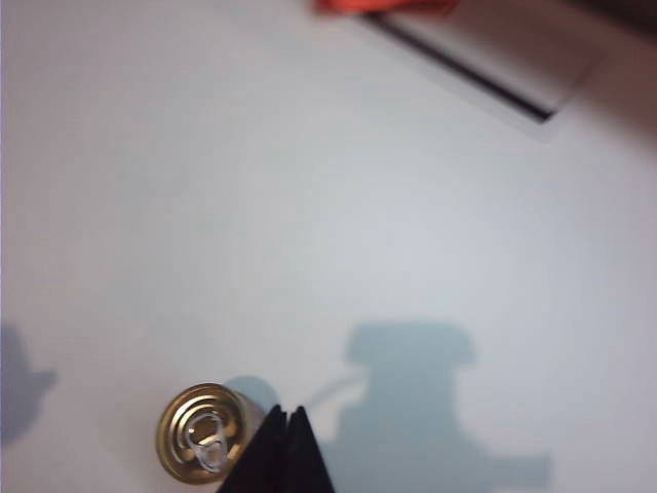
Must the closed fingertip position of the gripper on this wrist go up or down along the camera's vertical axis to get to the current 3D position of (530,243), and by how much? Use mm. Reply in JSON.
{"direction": "up", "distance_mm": 38}

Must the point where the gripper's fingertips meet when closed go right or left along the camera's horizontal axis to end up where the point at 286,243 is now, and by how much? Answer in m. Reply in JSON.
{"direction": "left", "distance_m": 0.030}

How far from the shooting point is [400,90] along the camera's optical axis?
42.8 centimetres

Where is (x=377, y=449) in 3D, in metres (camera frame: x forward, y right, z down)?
(0.320, 0.029, 0.140)

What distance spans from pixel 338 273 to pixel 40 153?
0.301 meters

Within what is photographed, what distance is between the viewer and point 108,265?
385 millimetres

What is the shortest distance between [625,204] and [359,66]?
0.258 metres

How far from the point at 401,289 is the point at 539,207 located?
130 millimetres

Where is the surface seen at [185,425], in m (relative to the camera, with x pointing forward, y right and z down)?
(0.266, -0.085, 0.103)

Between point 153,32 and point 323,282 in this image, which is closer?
point 323,282

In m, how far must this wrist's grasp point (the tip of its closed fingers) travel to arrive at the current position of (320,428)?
0.249

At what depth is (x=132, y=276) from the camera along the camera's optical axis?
0.380m

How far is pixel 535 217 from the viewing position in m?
0.374

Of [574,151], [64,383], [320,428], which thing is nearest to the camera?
[320,428]

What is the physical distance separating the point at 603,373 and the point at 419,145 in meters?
0.224

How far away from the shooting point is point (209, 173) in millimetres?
411

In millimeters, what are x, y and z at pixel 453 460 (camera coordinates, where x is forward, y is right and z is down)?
(315, 80, 145)

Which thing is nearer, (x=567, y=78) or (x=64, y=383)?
(x=64, y=383)

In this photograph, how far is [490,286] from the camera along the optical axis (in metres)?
0.356

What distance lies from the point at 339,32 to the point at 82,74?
0.257 metres

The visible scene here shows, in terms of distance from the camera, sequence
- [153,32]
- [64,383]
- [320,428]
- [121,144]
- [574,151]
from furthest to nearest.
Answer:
1. [153,32]
2. [121,144]
3. [574,151]
4. [64,383]
5. [320,428]

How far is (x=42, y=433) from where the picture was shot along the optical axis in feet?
1.116

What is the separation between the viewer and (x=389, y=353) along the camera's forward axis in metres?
0.343

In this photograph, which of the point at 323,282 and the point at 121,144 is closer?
the point at 323,282

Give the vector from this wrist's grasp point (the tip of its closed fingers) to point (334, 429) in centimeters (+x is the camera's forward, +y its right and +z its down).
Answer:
(23.1, 0.9, 9.2)

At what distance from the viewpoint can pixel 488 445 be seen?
317 millimetres

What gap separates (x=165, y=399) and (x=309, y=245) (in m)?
0.156
